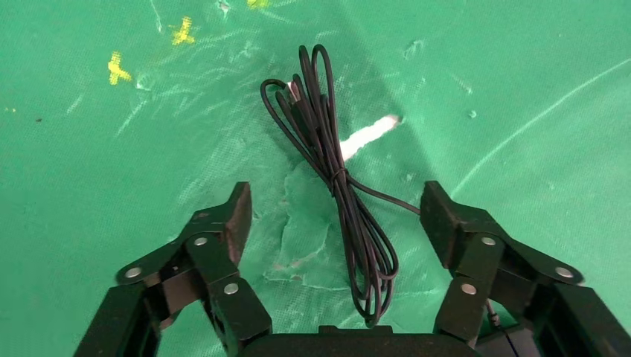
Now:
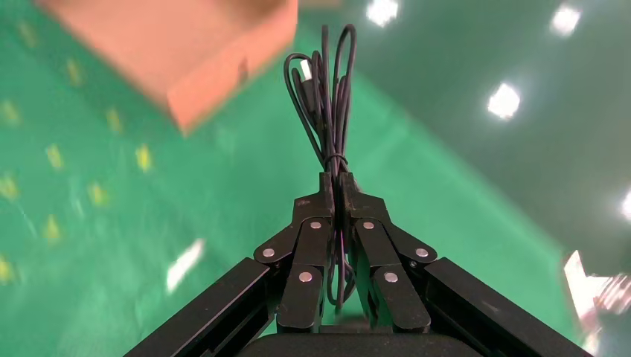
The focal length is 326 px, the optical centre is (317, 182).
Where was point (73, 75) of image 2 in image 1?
out of view
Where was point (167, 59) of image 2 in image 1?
out of view
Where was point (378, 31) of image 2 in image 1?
out of view
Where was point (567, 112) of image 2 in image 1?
out of view
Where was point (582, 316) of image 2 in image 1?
out of view
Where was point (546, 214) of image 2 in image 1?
out of view
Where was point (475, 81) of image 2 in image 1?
out of view
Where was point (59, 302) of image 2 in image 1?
[169, 115]
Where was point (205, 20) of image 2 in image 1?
out of view
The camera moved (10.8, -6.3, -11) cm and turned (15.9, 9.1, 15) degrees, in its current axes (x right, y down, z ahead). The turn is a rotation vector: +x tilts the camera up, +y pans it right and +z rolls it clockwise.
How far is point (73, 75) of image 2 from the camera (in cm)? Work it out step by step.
Same point in image 1: out of view, so can't triangulate
Depth ≈ 33.5 cm
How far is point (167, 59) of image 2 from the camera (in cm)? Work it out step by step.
Same point in image 1: out of view, so can't triangulate
Depth ≈ 36.0 cm
